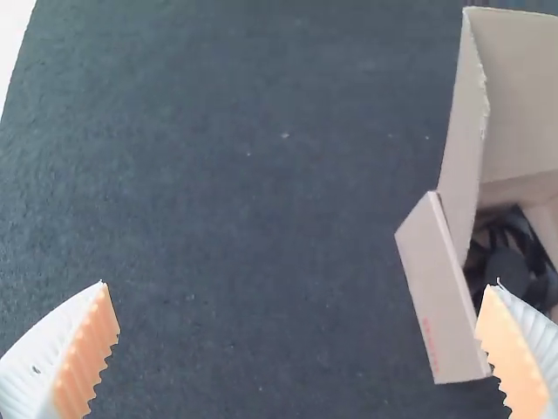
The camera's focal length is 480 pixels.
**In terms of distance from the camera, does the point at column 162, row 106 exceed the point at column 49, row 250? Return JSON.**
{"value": true}

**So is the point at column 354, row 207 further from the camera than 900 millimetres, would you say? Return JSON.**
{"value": false}

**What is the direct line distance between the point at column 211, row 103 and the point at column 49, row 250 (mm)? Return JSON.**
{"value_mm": 195}

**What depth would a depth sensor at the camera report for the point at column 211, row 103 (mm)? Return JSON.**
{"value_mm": 416}

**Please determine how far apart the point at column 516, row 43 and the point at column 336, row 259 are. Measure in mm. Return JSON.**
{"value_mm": 215}

